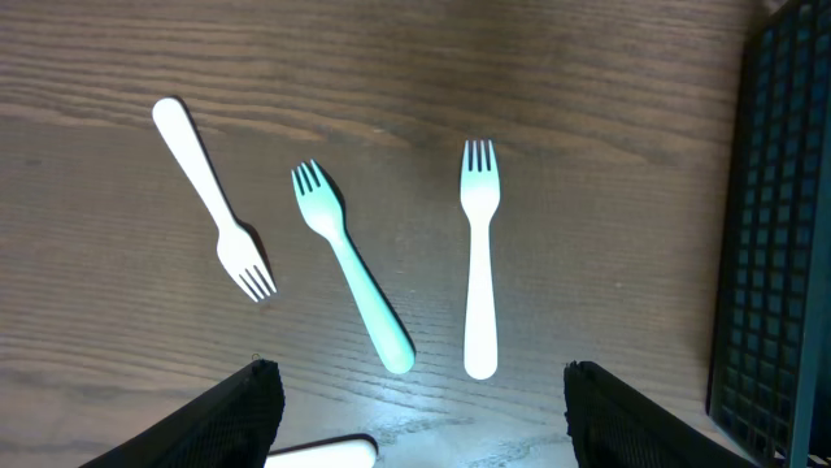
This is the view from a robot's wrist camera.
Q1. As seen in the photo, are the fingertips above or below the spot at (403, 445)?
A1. Above

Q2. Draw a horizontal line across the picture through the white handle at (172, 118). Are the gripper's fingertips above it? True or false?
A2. False

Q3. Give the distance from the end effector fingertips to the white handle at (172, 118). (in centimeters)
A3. Roughly 29.3 cm

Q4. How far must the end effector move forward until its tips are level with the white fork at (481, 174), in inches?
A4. Roughly 7.7 in

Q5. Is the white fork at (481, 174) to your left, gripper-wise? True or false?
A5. False

